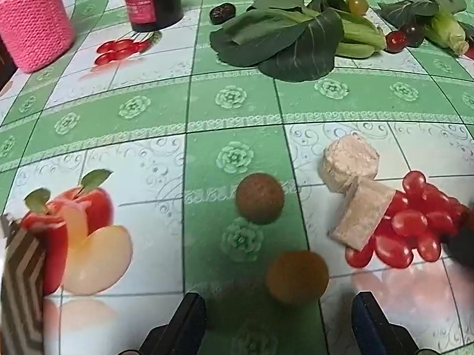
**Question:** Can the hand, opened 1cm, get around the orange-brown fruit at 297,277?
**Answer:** Nope.

